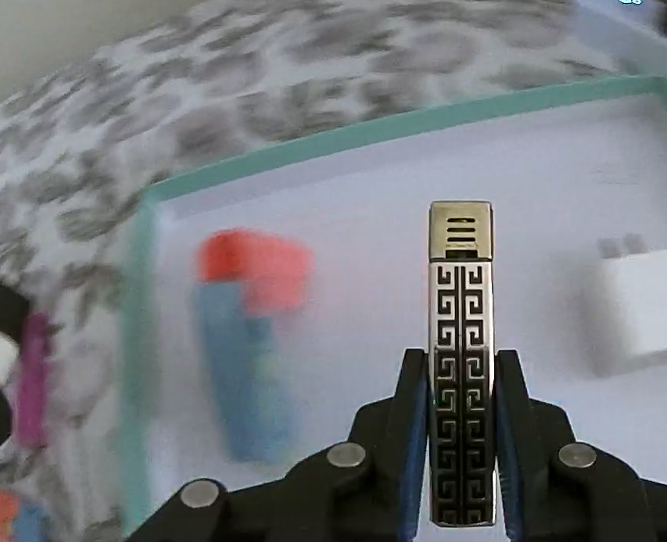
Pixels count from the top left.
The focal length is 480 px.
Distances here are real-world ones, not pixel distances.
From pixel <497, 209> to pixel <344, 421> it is 120mm.
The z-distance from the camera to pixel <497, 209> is 216mm.
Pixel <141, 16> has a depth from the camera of 436mm.
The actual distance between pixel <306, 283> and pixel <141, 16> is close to 398mm.
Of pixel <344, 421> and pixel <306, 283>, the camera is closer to pixel <344, 421>.
